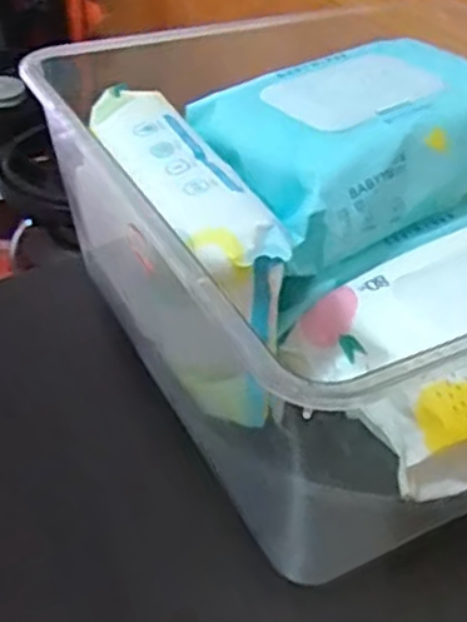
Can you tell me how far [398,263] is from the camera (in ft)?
1.429

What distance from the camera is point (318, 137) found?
42.8 centimetres

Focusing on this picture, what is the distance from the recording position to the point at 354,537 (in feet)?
1.194

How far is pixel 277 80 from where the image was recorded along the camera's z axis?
468mm

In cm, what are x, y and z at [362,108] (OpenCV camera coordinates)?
(6.9, -10.9, 43.6)

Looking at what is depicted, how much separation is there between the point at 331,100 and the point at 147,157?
10.9 centimetres

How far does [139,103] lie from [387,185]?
0.145 meters

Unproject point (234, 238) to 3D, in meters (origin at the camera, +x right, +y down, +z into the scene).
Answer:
(0.001, -0.032, 0.358)

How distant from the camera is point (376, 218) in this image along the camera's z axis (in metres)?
0.440

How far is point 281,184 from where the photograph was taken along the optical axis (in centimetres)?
42.1

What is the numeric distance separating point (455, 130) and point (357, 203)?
77 millimetres

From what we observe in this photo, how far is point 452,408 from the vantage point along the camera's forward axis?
362 millimetres

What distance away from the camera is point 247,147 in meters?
0.444

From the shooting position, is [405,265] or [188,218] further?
[405,265]

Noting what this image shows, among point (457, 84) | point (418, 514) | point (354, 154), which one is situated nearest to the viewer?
point (418, 514)

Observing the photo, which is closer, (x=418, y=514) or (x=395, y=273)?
(x=418, y=514)

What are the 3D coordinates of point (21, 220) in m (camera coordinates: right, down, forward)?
(-0.261, -0.113, 1.034)

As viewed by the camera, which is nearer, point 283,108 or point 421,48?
point 283,108

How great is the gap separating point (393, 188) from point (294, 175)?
2.35 inches

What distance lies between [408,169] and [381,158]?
2.7 cm

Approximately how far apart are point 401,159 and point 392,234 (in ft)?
0.158

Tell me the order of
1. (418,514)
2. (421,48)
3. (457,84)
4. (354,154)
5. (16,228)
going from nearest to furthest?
(418,514) < (354,154) < (457,84) < (421,48) < (16,228)

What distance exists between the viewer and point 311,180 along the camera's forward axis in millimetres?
407
